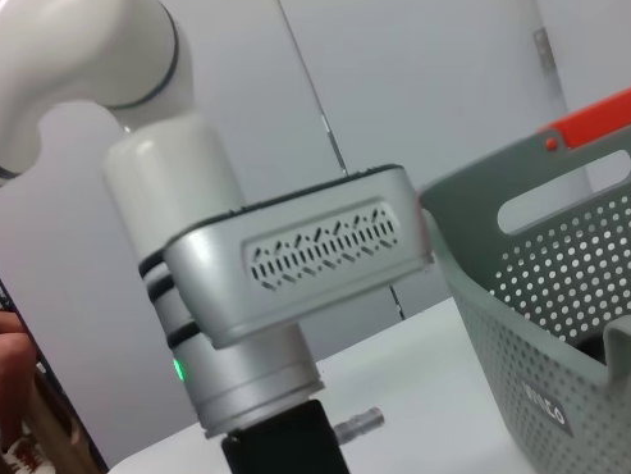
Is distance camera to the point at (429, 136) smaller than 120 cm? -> yes
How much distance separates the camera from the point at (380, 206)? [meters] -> 0.349 m
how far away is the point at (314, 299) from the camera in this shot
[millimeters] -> 336 mm
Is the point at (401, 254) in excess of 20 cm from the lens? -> yes
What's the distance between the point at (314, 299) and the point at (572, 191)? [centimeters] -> 64.5 cm
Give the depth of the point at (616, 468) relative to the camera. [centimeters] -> 34.9 cm
